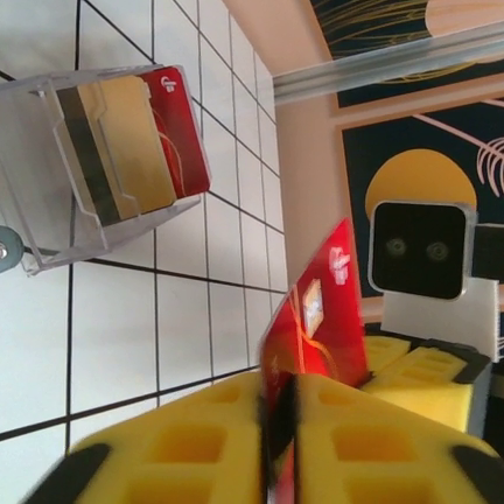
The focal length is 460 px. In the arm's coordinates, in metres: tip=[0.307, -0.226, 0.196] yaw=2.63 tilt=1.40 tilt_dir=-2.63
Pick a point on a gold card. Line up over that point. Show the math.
Gold card: at (130, 131)
Spot straight below the gripper: left of the picture
Gap right in the picture ~ 0.086 m
Gap up in the picture ~ 0.181 m
Picture right, in the arm's axes = (cos(yaw), sin(yaw)) = (cos(2.63), sin(2.63)) = (-0.872, 0.490)
Picture up, in the arm's axes = (-sin(yaw), cos(yaw)) = (-0.490, -0.872)
Move = gap right * picture right + gap up * picture up = 0.086 * (-0.872, 0.490) + 0.181 * (-0.490, -0.872) = (-0.164, -0.116) m
Target = tip + move = (0.307, -0.226) + (-0.164, -0.116) = (0.143, -0.342) m
Distance to move = sqrt((-0.164)**2 + (-0.116)**2) = 0.201 m
Lined up before the move (within 0.02 m)? 0.201 >= 0.02, so no
